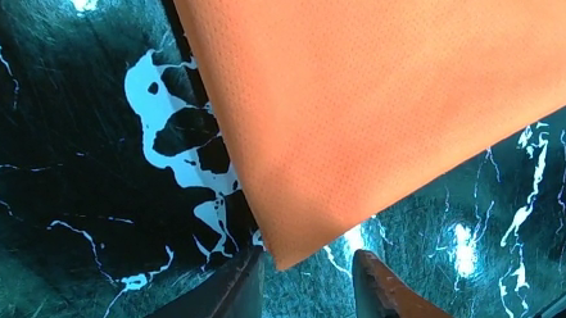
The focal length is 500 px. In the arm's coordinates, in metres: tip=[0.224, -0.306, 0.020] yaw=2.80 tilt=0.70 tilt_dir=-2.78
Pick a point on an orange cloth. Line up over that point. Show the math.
Orange cloth: at (379, 31)
Spot straight below the gripper: (304, 264)
Gap right in the picture ≈ 0.023 m
Gap up in the picture ≈ 0.066 m
Picture right, in the arm's axes = (cos(yaw), sin(yaw)) = (cos(2.80), sin(2.80)) = (-0.942, 0.335)
Picture up, in the arm's axes = (-sin(yaw), cos(yaw)) = (-0.335, -0.942)
Move = gap right × picture right + gap up × picture up = 0.023 × (-0.942, 0.335) + 0.066 × (-0.335, -0.942) = (-0.044, -0.054) m
New position = tip + move = (0.224, -0.306) + (-0.044, -0.054) = (0.180, -0.360) m
Distance to move = √((-0.044)² + (-0.054)²) = 0.070 m
Lined up before the move (within 0.02 m)? 0.070 ≥ 0.02, so no
